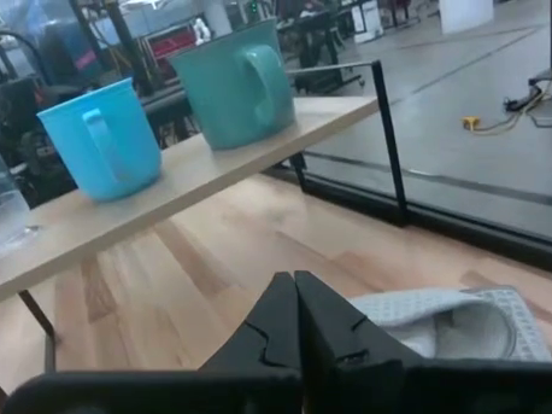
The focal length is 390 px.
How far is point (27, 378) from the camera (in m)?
0.422
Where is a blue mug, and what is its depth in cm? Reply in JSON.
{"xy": [100, 135], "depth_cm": 31.1}
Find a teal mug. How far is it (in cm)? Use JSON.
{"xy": [229, 80], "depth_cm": 34.2}
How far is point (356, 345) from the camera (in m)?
0.065
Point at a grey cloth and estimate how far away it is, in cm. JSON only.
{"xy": [464, 319], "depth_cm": 26.1}
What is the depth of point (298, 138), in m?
0.346
